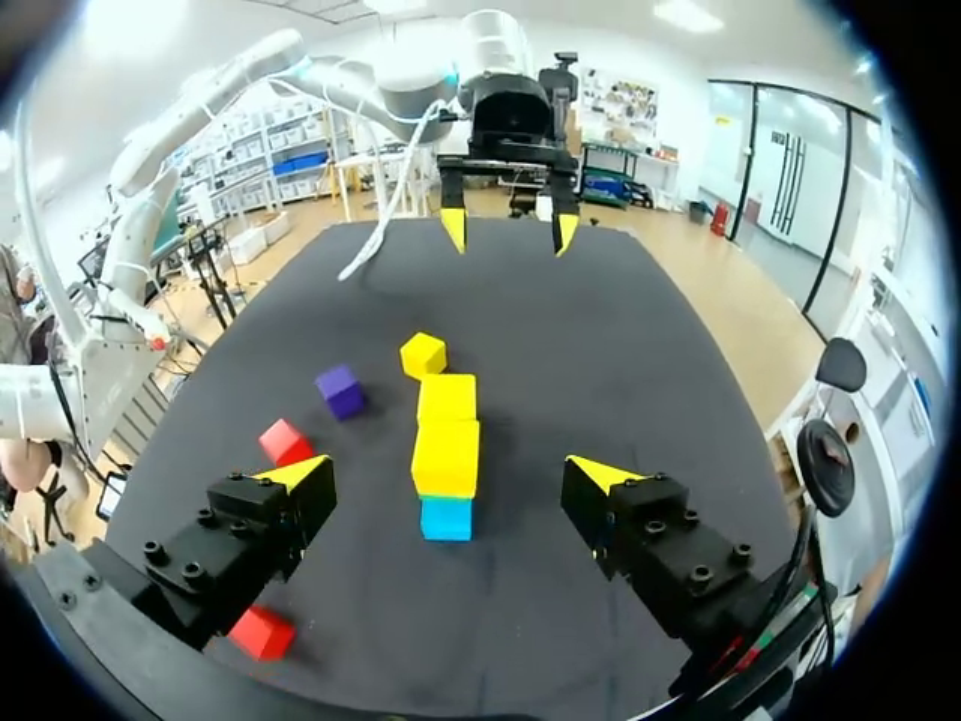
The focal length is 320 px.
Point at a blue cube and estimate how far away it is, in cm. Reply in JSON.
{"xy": [338, 386], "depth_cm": 25.0}
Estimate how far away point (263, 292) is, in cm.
43.7
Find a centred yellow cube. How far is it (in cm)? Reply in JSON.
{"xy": [448, 446], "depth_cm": 14.5}
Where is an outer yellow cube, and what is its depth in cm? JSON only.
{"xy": [448, 397], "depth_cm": 16.6}
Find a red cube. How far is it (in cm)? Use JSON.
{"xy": [286, 443], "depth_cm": 20.7}
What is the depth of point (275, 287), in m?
0.444
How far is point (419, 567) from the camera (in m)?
0.170
